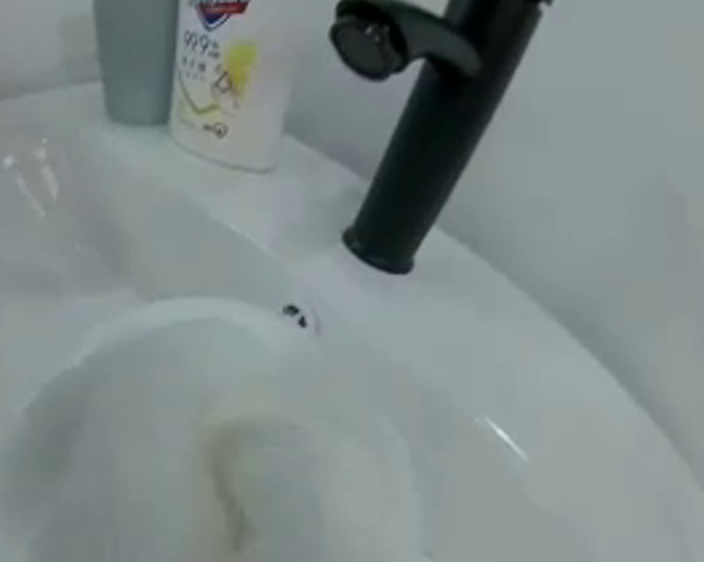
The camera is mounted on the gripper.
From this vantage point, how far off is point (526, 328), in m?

It's roughly 0.260 meters from the lens.

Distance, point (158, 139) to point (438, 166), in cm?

Just about 20.6 centimeters.

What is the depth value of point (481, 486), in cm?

I'd estimate 18.3 centimeters.

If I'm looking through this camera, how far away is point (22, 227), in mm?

Roughly 217 millimeters from the viewpoint.

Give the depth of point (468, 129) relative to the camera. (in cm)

That's 21.1 centimeters.

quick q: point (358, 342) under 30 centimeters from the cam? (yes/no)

Yes.

